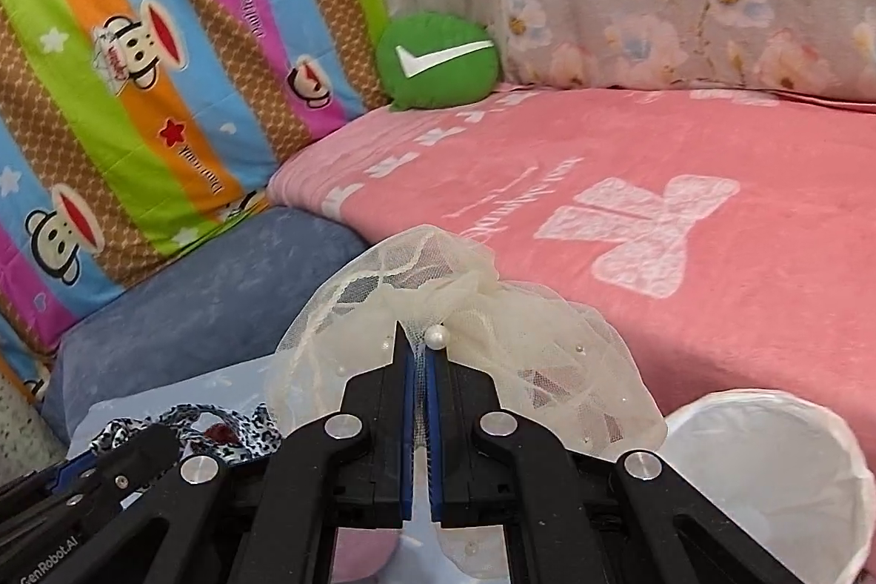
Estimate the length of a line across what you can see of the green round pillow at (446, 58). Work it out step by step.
Real span ≈ 35.2 cm
Opposite edges: (377, 65), (498, 53)
Apparent span = √((498 - 377)² + (65 - 53)²) = 122 px
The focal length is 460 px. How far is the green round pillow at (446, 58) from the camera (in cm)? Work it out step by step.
Distance from the camera = focal length · real span / apparent span = 460 · 35.2 / 122 = 132.7 cm
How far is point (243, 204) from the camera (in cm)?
114.3
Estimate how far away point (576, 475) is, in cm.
6.3
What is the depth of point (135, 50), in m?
0.82
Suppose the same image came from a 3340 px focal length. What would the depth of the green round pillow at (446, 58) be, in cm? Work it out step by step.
Distance from the camera = focal length · real span / apparent span = 3340 · 35.2 / 122 = 963.7 cm
